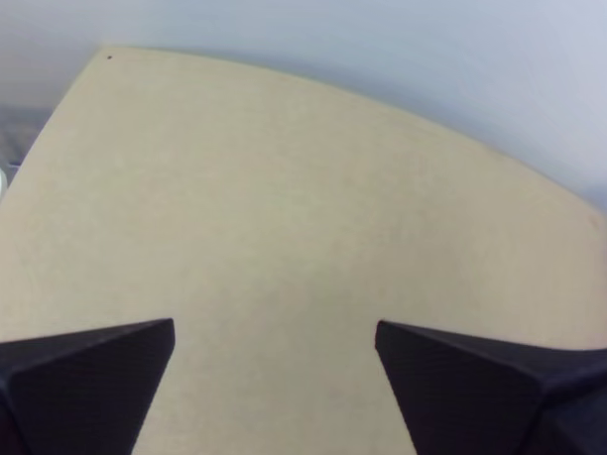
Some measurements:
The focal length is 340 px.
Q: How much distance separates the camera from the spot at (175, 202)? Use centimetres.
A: 30.0
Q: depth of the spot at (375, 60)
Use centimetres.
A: 40.6
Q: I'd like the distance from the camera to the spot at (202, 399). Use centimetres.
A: 23.3
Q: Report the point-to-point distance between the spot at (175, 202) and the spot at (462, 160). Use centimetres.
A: 37.3
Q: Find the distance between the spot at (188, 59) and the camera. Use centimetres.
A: 39.0
